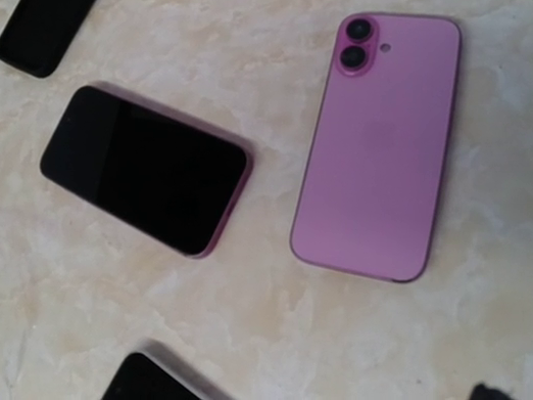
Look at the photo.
As the crow flies, the pink phone located at (378, 146) to the dark-screened phone located at (146, 168) is 13.9 centimetres.
The true width of the pink phone located at (378, 146) is 7.0 centimetres.
For the dark-screened phone located at (146, 168) versus the pink phone located at (378, 146), the deeper object is the dark-screened phone.
